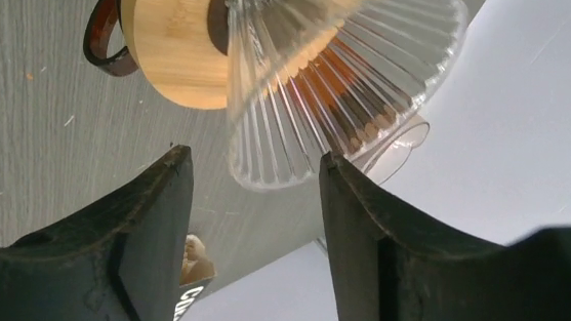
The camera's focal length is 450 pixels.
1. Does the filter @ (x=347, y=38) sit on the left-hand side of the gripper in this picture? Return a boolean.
false
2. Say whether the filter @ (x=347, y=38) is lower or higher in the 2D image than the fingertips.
higher
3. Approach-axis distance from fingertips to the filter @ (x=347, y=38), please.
55 mm
